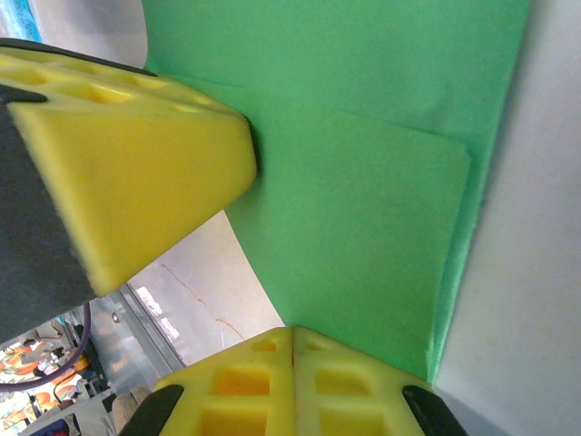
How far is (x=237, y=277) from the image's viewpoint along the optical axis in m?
0.111

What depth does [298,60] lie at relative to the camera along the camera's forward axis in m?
0.063

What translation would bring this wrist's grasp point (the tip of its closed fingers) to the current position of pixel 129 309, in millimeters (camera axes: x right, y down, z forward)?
(-128, 39, 189)

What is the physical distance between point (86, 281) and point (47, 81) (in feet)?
0.133

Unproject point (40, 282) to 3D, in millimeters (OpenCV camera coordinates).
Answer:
(-45, 12, 64)

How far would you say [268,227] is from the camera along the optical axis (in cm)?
8.9

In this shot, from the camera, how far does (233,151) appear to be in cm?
7.2

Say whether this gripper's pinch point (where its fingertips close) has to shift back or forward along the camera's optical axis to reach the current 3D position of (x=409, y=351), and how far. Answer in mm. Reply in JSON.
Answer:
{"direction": "back", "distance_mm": 27}

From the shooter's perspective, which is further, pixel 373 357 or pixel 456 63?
pixel 373 357

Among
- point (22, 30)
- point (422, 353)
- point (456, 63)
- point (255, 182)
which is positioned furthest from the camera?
point (22, 30)

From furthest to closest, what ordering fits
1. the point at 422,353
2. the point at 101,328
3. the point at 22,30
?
the point at 101,328, the point at 22,30, the point at 422,353

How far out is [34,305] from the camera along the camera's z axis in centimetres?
6.6

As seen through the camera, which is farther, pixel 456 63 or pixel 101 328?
pixel 101 328

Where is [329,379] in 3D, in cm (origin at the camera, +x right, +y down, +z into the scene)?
(0.8, 3.3, 7.2)

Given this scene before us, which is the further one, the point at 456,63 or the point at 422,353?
the point at 422,353

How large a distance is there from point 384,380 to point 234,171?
0.163ft

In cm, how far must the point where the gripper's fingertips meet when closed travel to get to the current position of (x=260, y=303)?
1.8

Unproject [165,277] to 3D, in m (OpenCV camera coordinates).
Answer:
(-0.059, 0.029, 0.172)

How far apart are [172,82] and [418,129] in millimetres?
67

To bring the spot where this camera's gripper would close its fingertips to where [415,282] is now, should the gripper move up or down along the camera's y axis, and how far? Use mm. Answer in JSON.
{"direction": "up", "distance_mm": 23}

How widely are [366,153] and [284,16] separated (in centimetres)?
2.8

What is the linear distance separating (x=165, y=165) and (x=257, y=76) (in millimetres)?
27

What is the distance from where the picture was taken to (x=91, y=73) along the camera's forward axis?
0.287ft

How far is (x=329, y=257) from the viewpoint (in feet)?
0.247

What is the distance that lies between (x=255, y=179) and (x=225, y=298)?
5.5cm

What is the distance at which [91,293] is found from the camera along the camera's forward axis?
0.215 ft

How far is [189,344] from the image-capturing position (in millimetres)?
180
